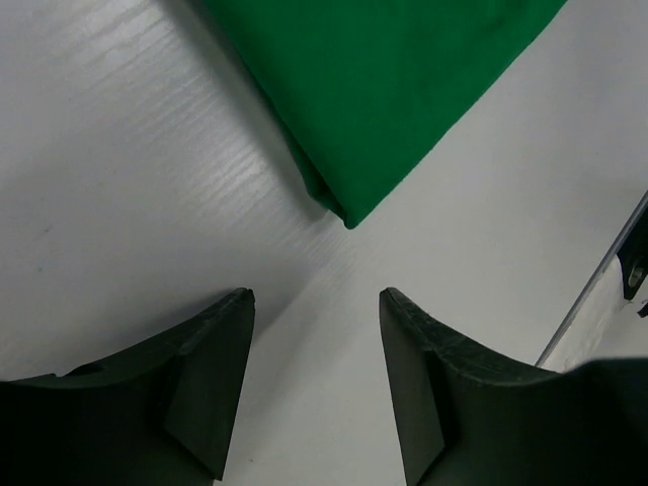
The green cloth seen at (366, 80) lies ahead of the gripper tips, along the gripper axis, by 56 millimeters.
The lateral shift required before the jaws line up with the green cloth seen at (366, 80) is 20 millimeters right.
